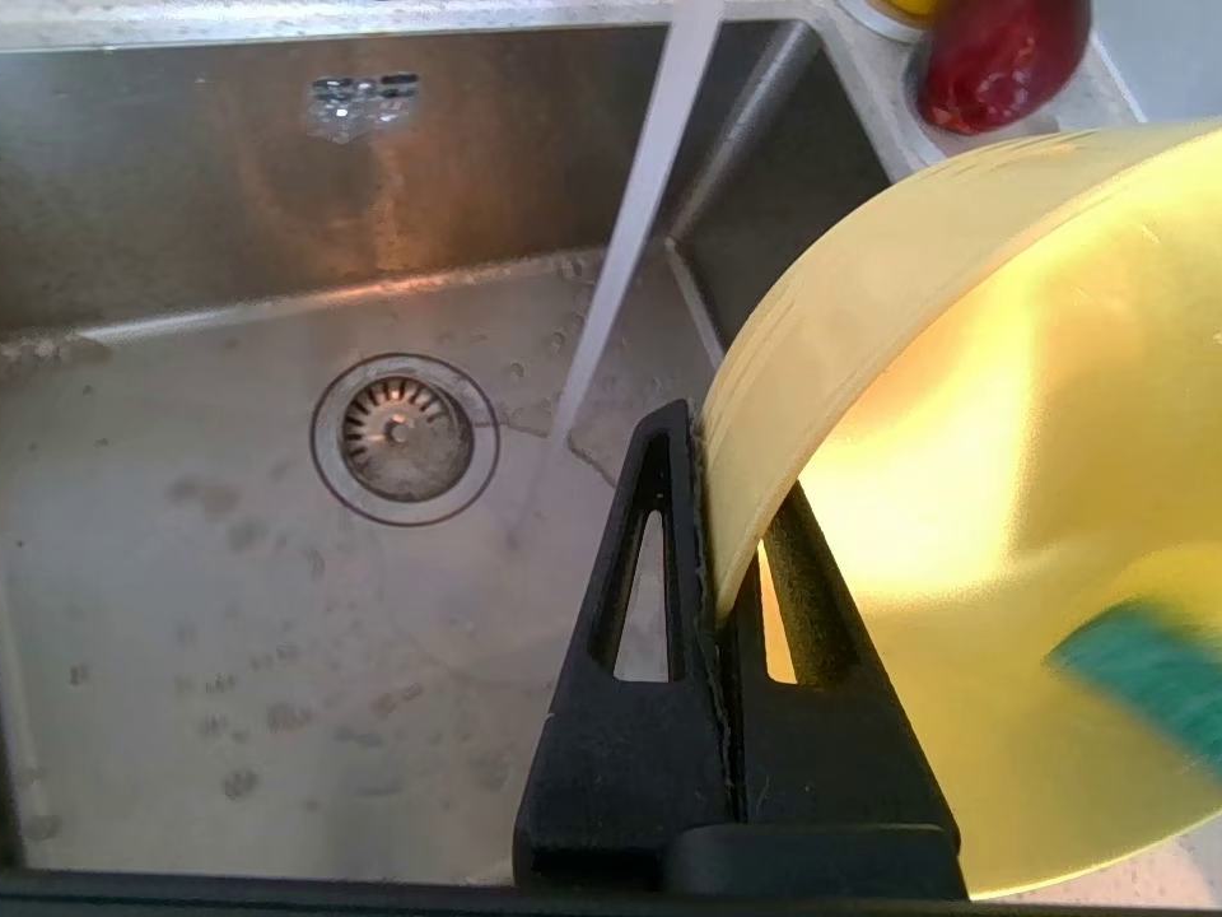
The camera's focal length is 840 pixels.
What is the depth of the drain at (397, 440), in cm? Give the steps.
Actual size ≈ 11.8 cm
Edges: (312, 440), (497, 440)
Size in pixels = 497 - 312 = 185 px
Depth = focal length × actual size / size in pixels = 840 × 11.8 / 185 = 53.6 cm
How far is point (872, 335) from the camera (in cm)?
8.3
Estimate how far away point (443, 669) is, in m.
0.503
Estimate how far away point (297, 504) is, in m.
0.516
